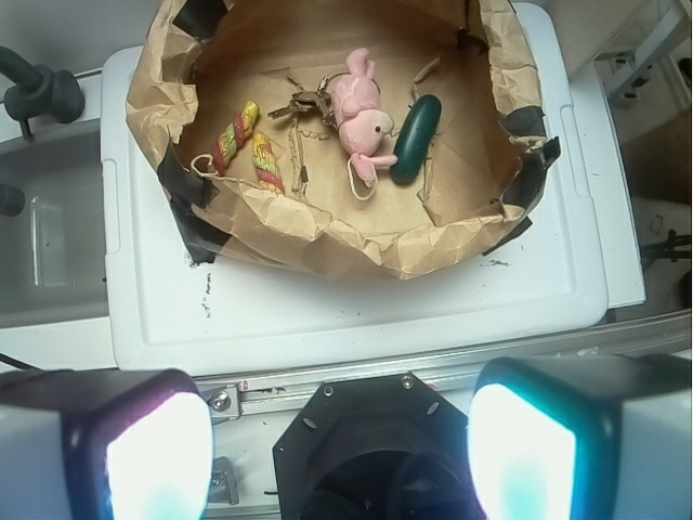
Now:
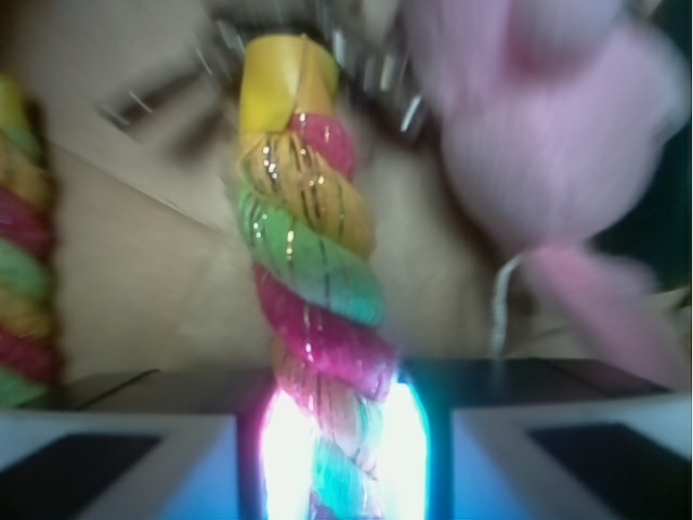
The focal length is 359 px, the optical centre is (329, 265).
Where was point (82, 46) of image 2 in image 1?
[243, 85]
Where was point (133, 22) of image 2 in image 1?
[260, 81]
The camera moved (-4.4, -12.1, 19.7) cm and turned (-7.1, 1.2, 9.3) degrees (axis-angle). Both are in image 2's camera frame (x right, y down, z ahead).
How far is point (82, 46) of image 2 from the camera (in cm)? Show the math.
Match in image 1: (243, 85)
Lens distortion: too large to triangulate
Estimated depth ≈ 8.7 cm
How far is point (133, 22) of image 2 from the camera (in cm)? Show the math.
Match in image 1: (260, 81)
Lens distortion: too large to triangulate
Estimated depth ≈ 8.6 cm
